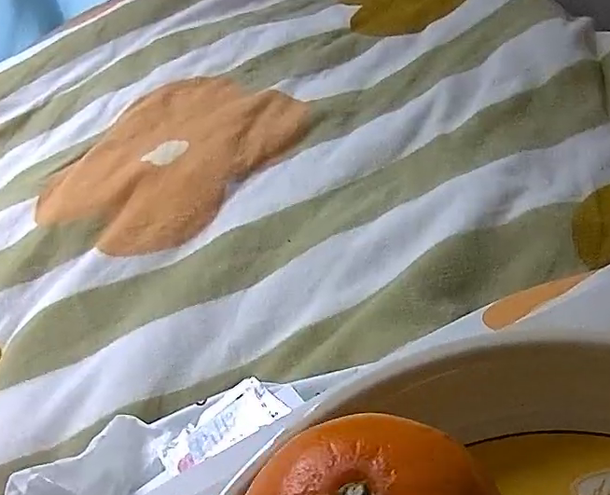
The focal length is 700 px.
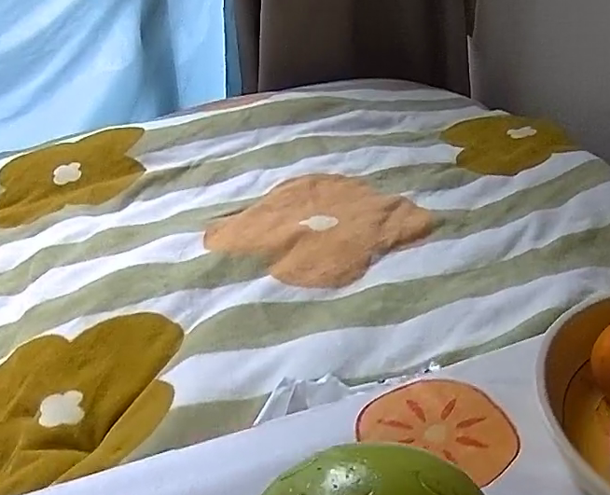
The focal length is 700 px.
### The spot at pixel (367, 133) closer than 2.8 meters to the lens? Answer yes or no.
yes

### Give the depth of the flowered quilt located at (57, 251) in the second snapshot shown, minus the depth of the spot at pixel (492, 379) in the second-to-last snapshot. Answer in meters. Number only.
0.731

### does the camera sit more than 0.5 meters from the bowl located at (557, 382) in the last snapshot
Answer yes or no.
no

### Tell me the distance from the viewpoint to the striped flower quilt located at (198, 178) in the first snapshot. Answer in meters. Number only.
0.662

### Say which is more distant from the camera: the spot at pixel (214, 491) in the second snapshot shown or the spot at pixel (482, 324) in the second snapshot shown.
spot at pixel (482, 324) in the second snapshot shown

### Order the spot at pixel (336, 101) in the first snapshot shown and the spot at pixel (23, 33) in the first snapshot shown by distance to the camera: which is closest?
spot at pixel (336, 101) in the first snapshot shown

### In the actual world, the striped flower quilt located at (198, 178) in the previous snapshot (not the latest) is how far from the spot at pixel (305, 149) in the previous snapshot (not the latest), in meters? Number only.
0.105

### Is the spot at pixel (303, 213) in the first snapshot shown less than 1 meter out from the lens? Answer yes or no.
yes

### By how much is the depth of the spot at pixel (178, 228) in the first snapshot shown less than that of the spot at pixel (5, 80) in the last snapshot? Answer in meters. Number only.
0.779

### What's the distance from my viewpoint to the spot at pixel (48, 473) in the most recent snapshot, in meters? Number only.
0.578

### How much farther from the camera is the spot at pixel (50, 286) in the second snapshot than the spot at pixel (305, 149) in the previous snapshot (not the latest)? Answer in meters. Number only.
0.186

